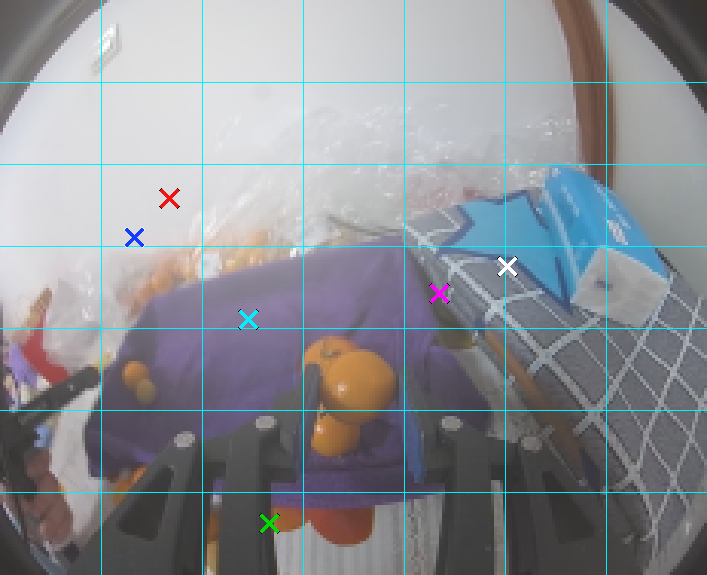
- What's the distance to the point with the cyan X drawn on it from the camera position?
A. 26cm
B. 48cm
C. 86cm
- A.
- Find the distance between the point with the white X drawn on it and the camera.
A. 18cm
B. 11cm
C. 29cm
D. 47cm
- A.
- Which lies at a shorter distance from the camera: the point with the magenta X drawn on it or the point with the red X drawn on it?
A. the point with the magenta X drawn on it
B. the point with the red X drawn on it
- A.
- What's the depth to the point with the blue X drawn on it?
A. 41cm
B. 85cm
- A.
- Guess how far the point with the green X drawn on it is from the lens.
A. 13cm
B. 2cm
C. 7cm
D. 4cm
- D.
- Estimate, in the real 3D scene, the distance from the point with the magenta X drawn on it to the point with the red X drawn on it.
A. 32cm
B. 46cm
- B.
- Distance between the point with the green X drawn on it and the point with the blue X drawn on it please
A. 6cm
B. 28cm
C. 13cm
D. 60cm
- D.
